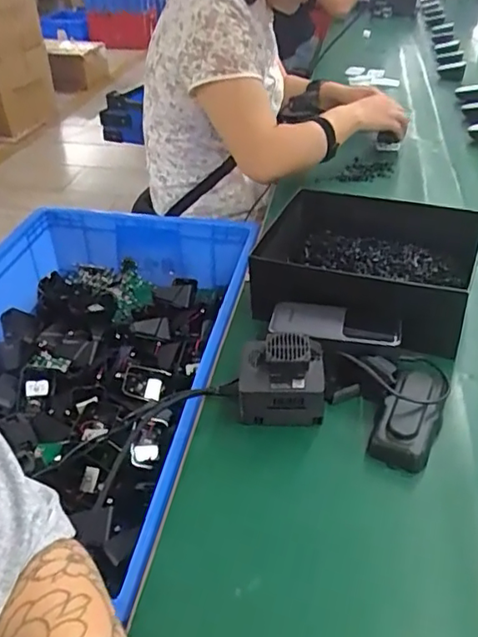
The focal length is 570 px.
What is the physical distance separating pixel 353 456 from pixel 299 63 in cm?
212.1

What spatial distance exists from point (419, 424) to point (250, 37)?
684 mm

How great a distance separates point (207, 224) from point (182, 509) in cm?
55.2

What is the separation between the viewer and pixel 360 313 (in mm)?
596

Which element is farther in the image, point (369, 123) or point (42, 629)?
point (369, 123)

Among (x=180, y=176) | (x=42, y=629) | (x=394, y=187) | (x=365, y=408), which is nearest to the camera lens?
(x=42, y=629)

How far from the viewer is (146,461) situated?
66.5 centimetres

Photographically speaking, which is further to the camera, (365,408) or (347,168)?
(347,168)

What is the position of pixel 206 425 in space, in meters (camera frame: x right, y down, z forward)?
(-0.031, 0.101, 0.547)

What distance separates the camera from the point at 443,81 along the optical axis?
1.578 metres

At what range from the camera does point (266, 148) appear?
96.1cm

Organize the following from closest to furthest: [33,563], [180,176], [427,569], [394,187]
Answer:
[33,563]
[427,569]
[394,187]
[180,176]

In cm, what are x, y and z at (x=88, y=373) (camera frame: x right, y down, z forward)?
(-21.2, 7.8, 81.3)

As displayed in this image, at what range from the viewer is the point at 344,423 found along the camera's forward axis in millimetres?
533

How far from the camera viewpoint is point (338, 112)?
39.66 inches

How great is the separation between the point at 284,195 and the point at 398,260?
337mm

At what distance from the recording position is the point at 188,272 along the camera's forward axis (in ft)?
3.325

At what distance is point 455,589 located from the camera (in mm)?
412

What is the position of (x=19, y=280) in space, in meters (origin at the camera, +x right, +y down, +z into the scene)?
(-0.361, -0.063, 0.944)

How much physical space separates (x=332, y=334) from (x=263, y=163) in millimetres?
514

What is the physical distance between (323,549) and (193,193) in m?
0.775

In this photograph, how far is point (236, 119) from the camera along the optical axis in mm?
943
